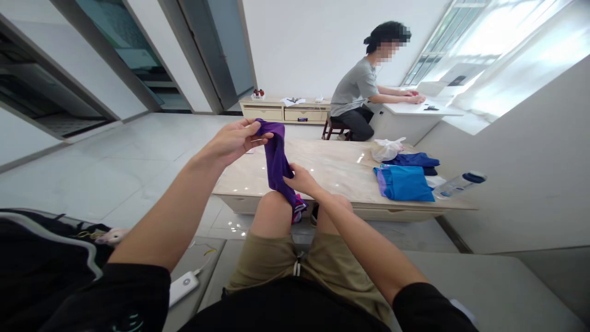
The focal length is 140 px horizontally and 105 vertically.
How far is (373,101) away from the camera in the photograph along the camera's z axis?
1200mm

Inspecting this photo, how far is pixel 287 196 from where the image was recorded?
0.485m

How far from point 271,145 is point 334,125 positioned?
4.381ft

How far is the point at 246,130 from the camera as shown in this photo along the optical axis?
0.270 meters

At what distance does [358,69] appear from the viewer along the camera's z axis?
3.804 feet

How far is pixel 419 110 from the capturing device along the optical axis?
1071mm

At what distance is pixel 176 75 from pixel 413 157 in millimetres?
3264

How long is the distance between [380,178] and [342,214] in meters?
0.638

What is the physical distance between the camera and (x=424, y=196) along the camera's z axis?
2.306 feet

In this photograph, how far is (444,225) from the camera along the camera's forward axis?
1.048 metres

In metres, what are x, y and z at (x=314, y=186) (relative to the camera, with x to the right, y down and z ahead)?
(0.058, 0.071, 0.385)

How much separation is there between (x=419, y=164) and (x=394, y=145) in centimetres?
19.4

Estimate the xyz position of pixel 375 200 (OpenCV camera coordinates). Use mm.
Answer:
(410, 224, 712)

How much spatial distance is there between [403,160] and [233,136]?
3.360 feet

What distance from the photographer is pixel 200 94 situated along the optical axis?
2.393 m

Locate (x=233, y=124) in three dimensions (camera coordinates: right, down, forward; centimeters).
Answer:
(-11.6, -10.9, 28.3)

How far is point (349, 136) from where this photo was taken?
1665 millimetres

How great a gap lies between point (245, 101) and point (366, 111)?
1690 mm
